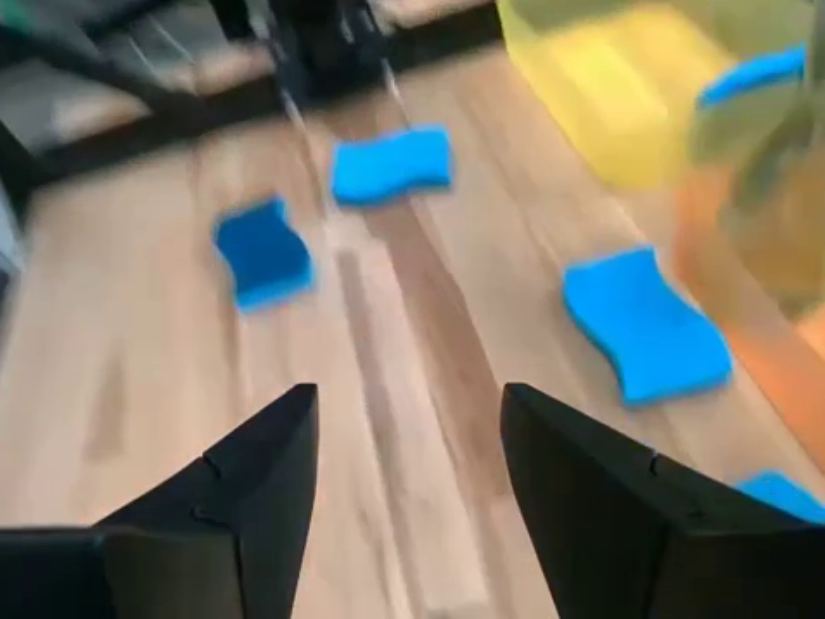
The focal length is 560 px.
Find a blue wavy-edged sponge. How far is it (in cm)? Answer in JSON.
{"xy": [659, 341], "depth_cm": 34.5}
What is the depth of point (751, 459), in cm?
30.9
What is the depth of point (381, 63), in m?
0.59
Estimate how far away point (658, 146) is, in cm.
41.3
